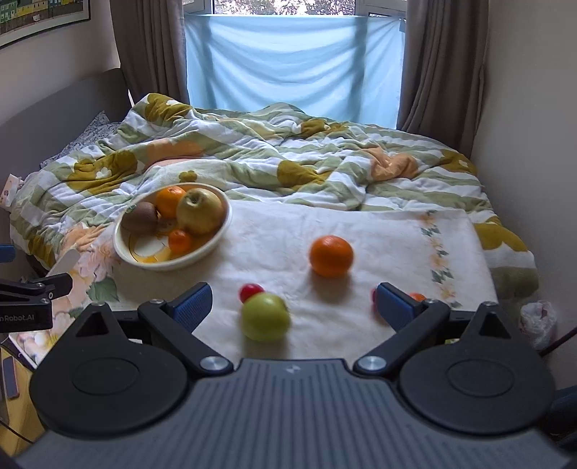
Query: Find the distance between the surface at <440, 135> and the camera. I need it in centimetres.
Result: 126.4 centimetres
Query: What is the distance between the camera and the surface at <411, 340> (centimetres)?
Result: 6.5 centimetres
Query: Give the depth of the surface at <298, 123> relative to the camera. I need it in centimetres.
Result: 119.7 centimetres
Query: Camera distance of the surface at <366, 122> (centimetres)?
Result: 148.4 centimetres
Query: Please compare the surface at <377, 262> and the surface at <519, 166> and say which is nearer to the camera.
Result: The surface at <377, 262>
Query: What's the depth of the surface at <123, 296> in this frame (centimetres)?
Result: 30.5 centimetres
